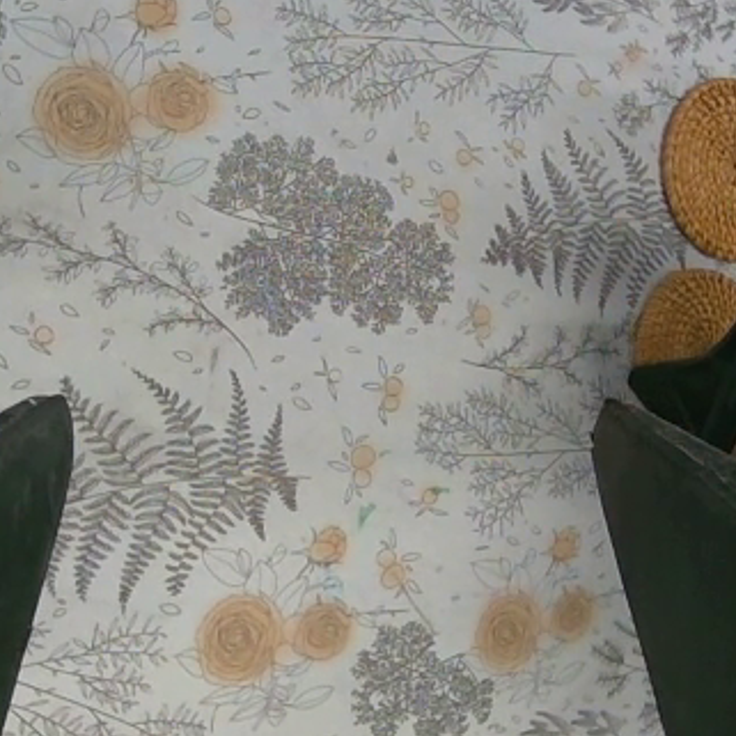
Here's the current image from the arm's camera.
Q: Approach-axis distance from fingertips to the cloth at (173, 92), please.
[A] 238mm
[B] 124mm
A: A
Q: how far sideways is the cloth at (173, 92) from the tool tip
[A] 73mm left
[B] 73mm right
A: A
